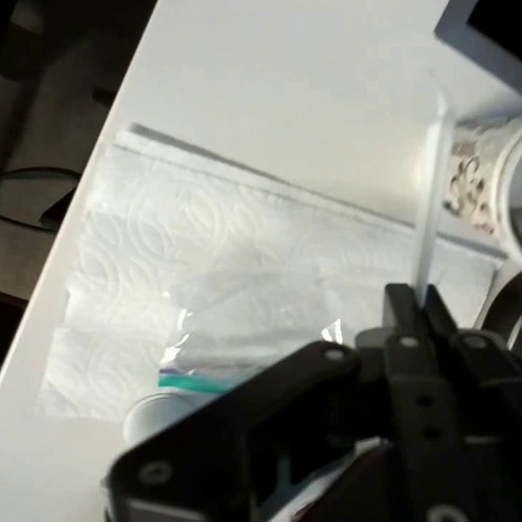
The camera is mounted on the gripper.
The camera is 34 centimeters above the table.
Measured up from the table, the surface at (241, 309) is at 0 centimeters.
